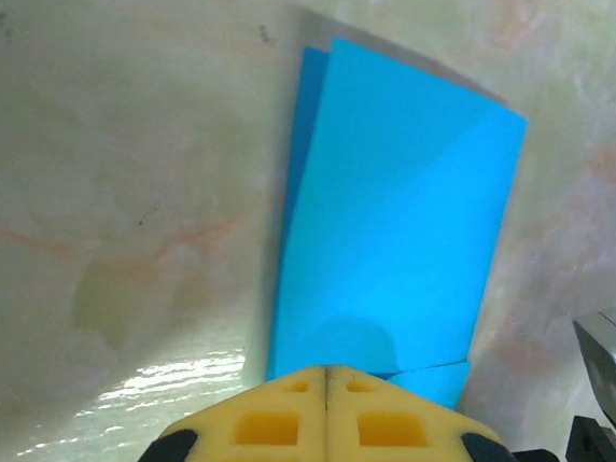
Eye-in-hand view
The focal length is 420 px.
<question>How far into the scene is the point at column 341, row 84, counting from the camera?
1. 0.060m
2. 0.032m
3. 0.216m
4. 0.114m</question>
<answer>4</answer>
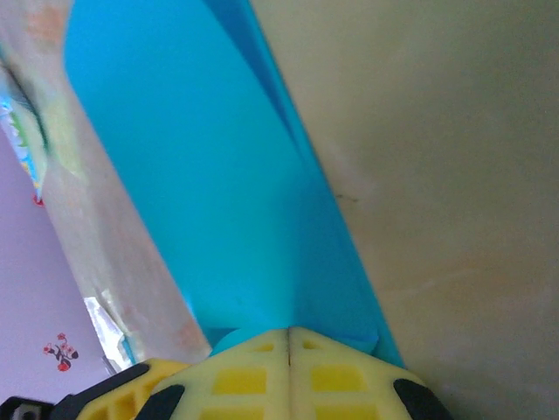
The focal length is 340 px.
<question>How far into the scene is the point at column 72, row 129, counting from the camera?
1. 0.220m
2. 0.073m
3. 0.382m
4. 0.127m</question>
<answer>1</answer>
